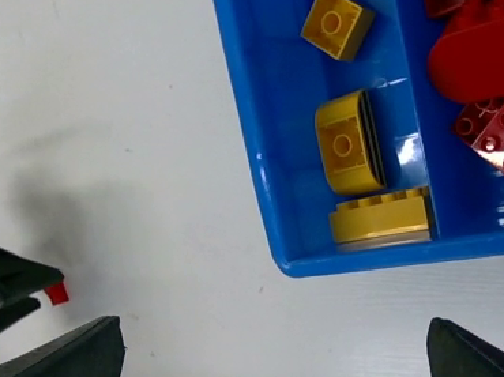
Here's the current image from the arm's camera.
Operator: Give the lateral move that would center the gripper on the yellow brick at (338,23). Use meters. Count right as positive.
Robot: 0.03
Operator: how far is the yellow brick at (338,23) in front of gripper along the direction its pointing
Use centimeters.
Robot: 23
